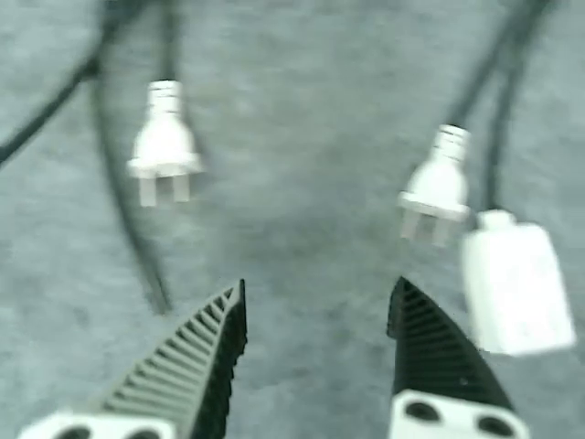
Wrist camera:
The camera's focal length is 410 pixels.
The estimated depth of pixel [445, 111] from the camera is 6in.
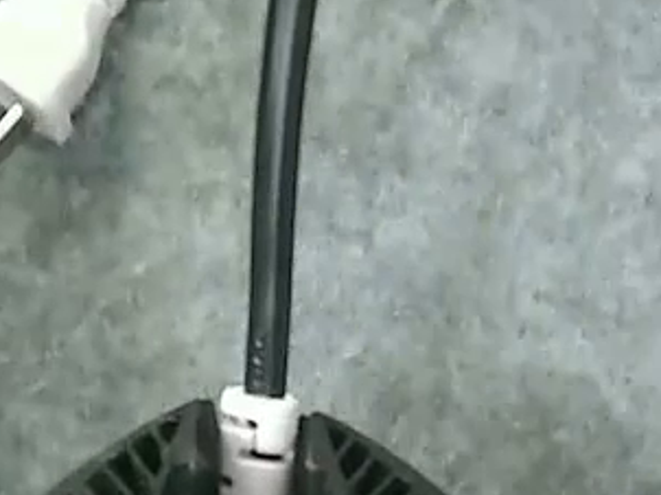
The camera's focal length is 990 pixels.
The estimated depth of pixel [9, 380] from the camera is 7in.
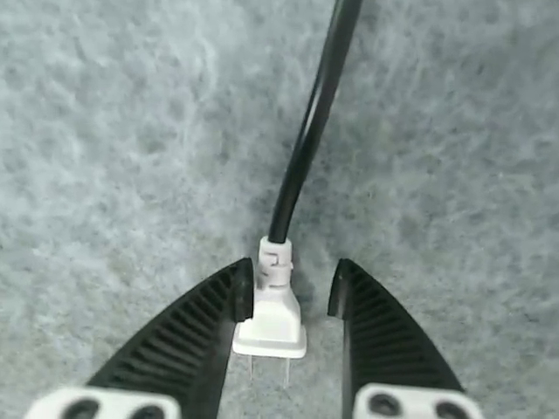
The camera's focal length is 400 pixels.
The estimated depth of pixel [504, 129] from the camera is 4in.
